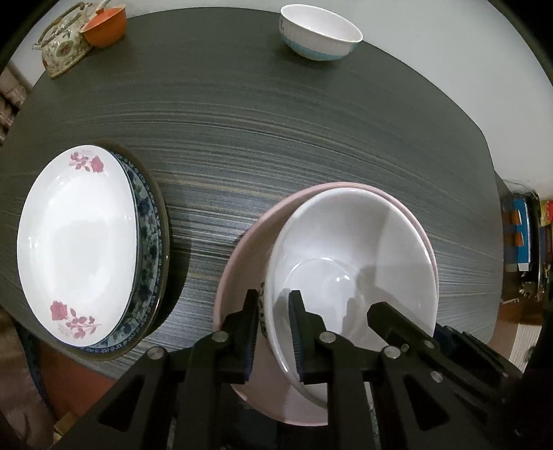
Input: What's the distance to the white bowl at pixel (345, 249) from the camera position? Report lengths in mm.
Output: 160 millimetres
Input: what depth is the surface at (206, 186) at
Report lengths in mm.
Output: 178 millimetres
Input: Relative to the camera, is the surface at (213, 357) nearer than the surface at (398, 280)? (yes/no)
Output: Yes
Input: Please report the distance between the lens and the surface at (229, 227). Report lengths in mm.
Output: 179 millimetres
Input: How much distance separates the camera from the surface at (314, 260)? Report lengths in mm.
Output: 161 millimetres
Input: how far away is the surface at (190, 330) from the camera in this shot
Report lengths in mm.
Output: 164 millimetres
